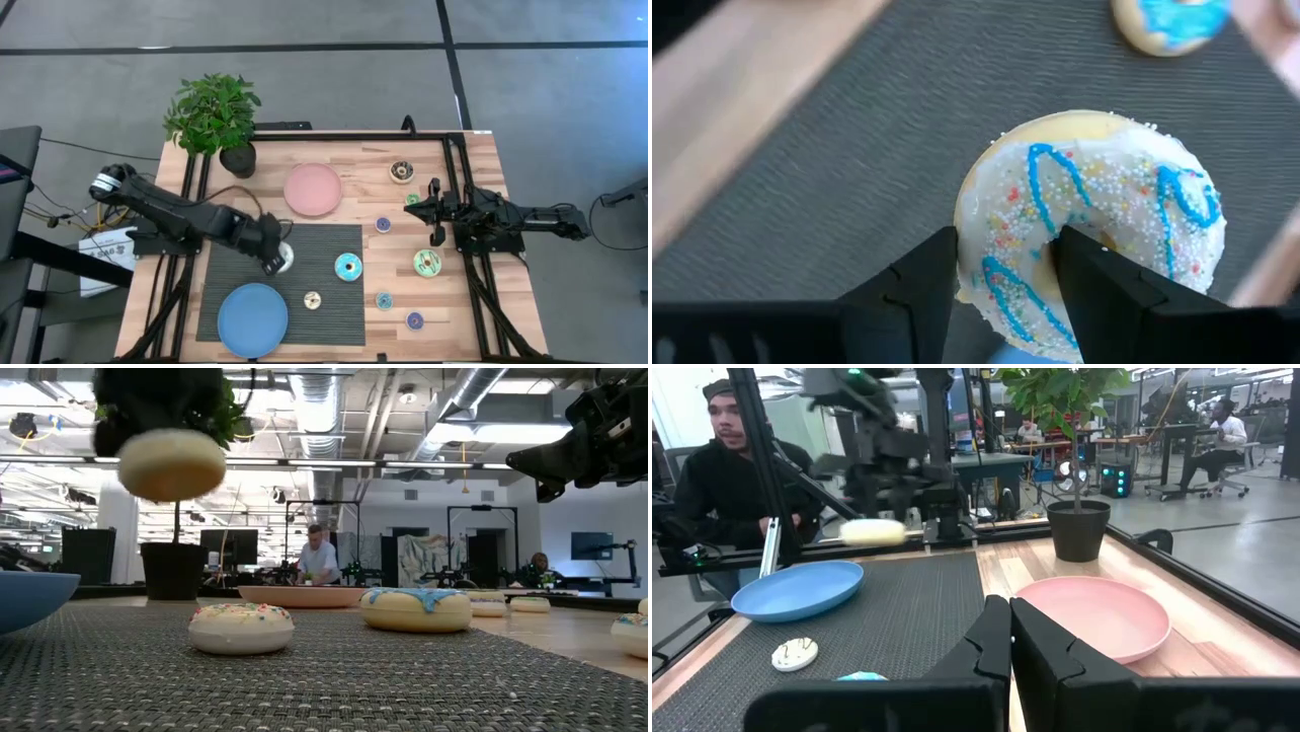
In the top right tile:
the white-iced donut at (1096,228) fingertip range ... 0.029 m.
